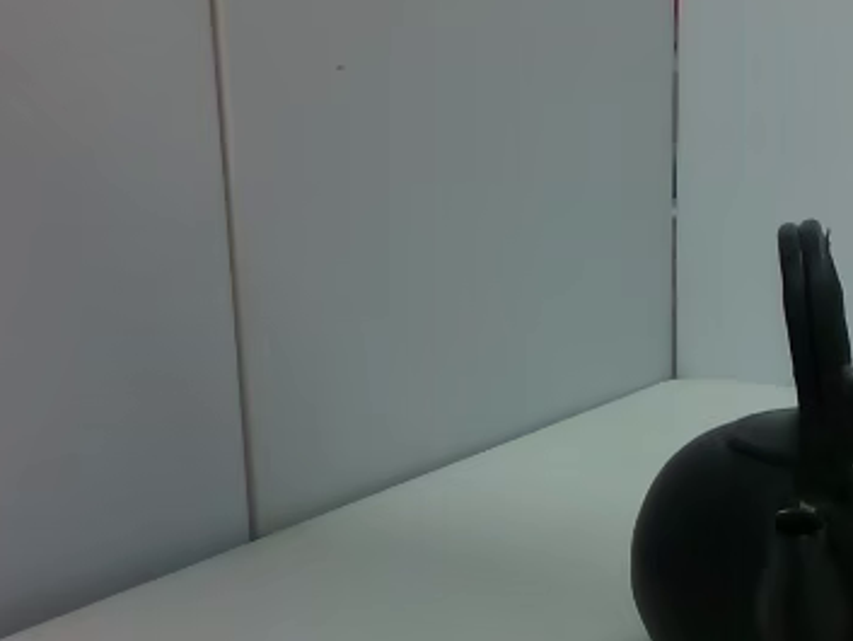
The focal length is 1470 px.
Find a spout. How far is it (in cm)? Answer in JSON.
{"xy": [803, 598], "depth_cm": 41.2}
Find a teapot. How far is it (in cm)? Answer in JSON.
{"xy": [842, 559], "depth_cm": 42.3}
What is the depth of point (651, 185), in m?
0.954
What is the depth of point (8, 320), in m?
0.561
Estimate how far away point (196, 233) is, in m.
0.633
